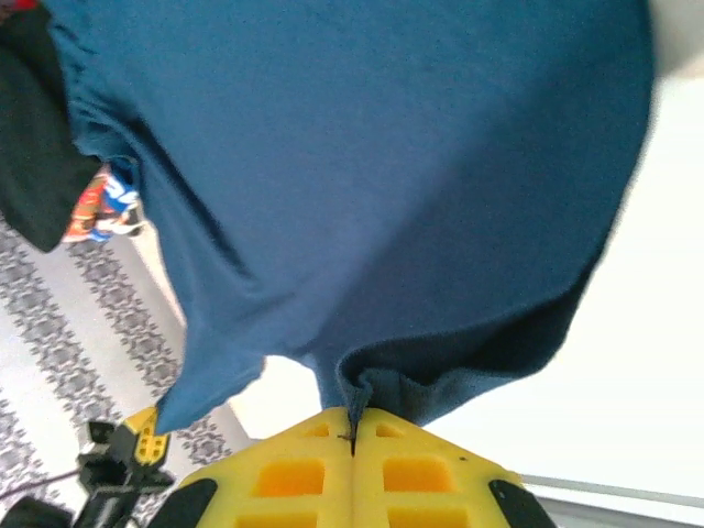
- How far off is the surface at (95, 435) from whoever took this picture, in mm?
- 553 millimetres
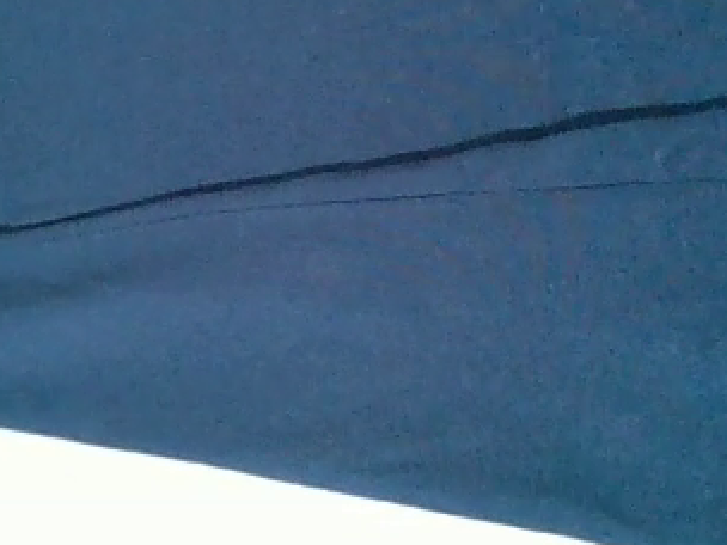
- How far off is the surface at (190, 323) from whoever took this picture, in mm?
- 324 millimetres
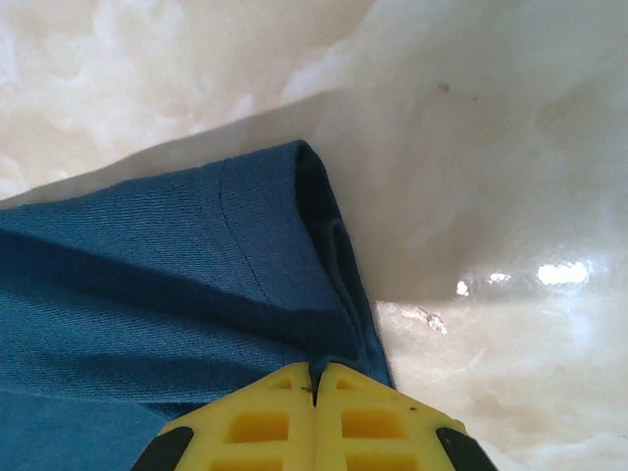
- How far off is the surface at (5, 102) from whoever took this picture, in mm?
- 114 millimetres
